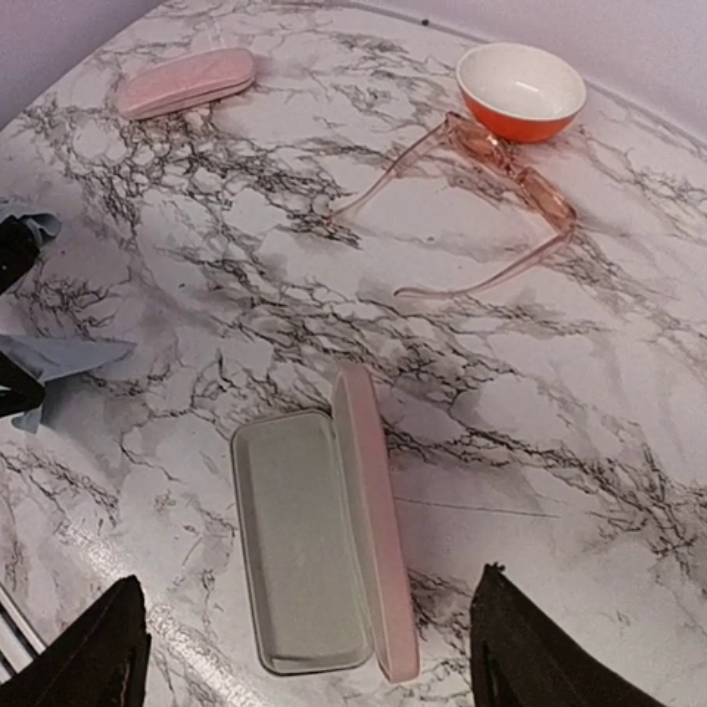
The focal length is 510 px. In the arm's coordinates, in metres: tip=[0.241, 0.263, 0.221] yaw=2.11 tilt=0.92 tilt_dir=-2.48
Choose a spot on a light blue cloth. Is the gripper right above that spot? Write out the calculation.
Light blue cloth: pixel (52, 360)
Spot straight below the gripper: (361, 589)
Gap right in the image ≈ -0.246 m
Gap up in the image ≈ 0.172 m
Image right, in the arm's axes = (cos(yaw), sin(yaw)) = (cos(2.11), sin(2.11)) = (-0.513, 0.858)
Image up, in the arm's axes = (-sin(yaw), cos(yaw)) = (-0.858, -0.513)
Move = gap right × image right + gap up × image up = -0.246 × (-0.513, 0.858) + 0.172 × (-0.858, -0.513) = (-0.021, -0.299) m
Goal = tip + move = (0.241, 0.263) + (-0.021, -0.299) = (0.220, -0.036) m
Distance to move = √((-0.021)² + (-0.299)²) = 0.300 m
Lined up (within 0.02 m)? 0.300 ≥ 0.02, so no
